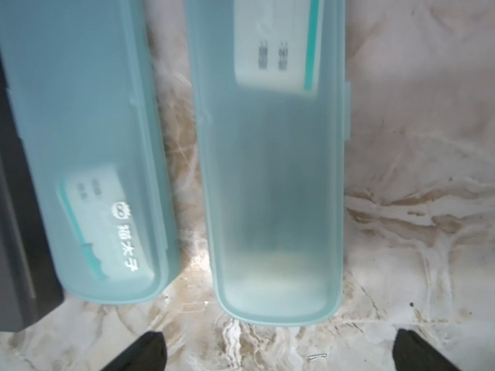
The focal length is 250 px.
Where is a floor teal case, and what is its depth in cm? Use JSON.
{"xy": [71, 32], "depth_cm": 12.2}
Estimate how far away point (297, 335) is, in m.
0.161
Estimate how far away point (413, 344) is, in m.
0.090
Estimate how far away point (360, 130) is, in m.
0.133
